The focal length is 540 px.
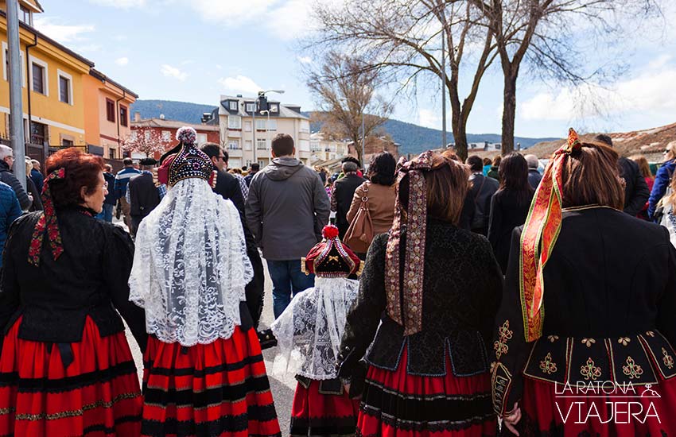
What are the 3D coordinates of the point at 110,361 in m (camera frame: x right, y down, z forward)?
(-1.27, 0.80, 3.05)

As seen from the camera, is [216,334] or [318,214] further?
[318,214]

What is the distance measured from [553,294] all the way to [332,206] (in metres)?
4.47

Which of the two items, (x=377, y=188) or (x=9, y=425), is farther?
(x=377, y=188)

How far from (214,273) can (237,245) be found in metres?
0.20

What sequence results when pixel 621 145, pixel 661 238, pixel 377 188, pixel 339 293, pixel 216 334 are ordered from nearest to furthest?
1. pixel 661 238
2. pixel 216 334
3. pixel 339 293
4. pixel 377 188
5. pixel 621 145

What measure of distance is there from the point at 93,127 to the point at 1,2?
9307 mm

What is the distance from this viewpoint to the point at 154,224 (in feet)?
9.62

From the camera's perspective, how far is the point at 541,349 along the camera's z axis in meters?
2.34

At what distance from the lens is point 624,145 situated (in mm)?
15289

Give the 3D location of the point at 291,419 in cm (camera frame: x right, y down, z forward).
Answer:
(-30, 129, 349)

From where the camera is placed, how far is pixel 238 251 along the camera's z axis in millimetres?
3051

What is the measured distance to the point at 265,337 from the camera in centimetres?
381

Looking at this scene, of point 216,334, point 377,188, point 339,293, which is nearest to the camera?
point 216,334

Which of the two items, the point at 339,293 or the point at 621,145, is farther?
the point at 621,145

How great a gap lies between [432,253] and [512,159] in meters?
3.39

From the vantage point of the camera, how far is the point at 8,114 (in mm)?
20203

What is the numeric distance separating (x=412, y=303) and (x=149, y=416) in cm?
155

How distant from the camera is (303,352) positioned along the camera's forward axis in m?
3.46

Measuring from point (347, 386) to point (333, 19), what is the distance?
13.2 meters

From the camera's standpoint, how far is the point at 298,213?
553cm

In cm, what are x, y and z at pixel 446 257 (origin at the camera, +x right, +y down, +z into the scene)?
(50, 18, 249)

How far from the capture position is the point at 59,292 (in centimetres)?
291
